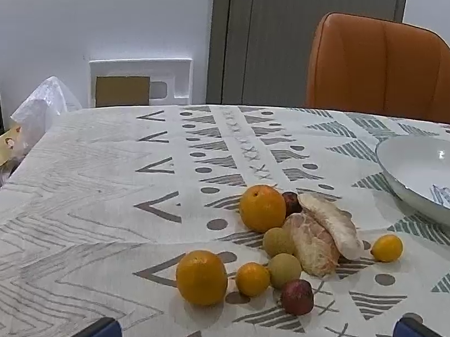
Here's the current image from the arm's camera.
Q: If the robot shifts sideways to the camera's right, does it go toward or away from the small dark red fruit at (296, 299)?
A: toward
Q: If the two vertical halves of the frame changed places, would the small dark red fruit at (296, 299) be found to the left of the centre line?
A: yes
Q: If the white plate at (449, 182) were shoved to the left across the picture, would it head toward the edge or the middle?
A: the middle
